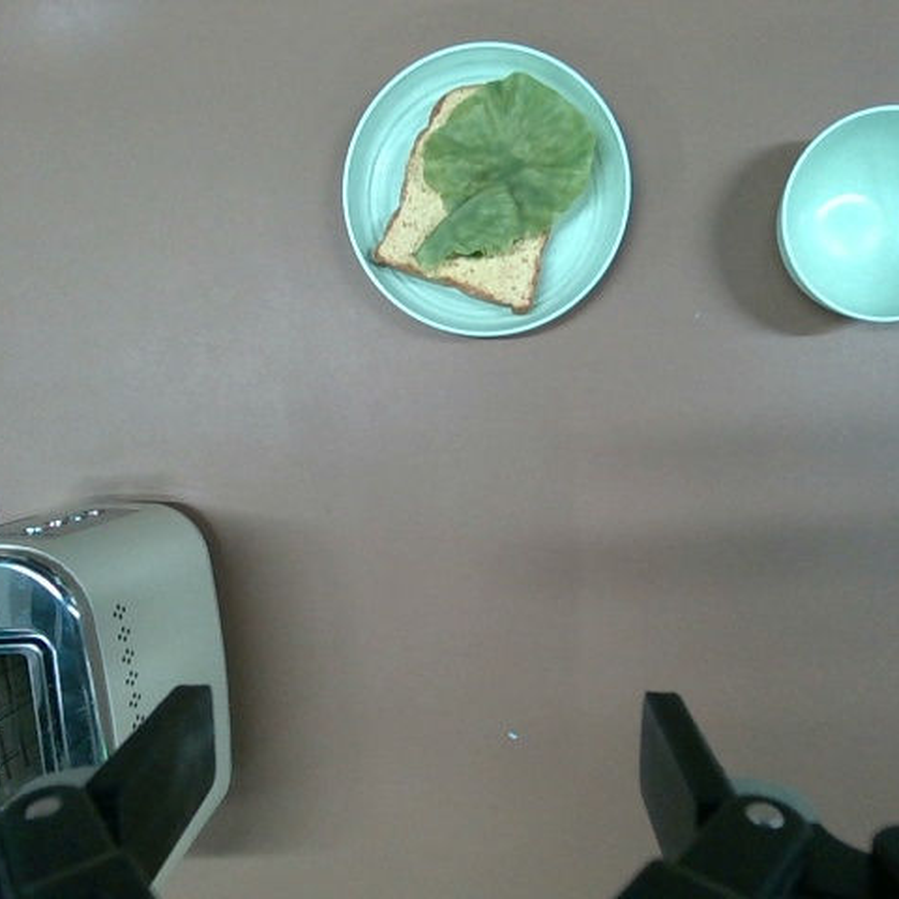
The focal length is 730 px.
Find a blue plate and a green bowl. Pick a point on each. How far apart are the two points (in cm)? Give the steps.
Blue plate: pixel (587, 238), depth ≈ 51.2 cm
Green bowl: pixel (890, 206), depth ≈ 49.2 cm
Difference across the image ≈ 20.6 cm
Depth difference = 51.2 − 49.2 = 2.0 cm
Straight-line distance = √(difference across the image² + depth difference²) = √(20.6² + 2.0²) = 20.7 cm
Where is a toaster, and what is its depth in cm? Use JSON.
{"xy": [53, 626], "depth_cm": 38.2}
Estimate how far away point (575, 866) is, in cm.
56.6
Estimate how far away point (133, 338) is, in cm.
54.6
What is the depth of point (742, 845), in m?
0.100
